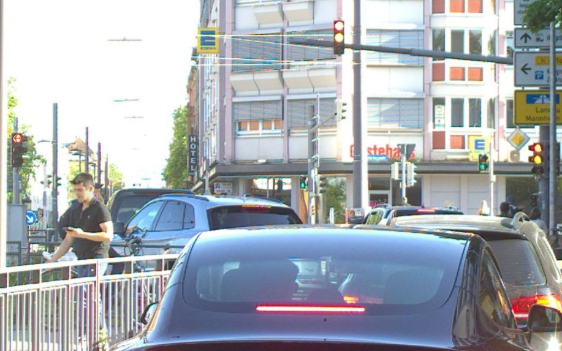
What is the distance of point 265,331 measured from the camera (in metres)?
7.48

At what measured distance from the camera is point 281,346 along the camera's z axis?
24.5 ft

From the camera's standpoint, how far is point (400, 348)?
7435 millimetres

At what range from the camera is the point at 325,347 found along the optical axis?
7436mm

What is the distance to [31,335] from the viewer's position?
13765mm

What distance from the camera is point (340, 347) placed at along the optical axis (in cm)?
745
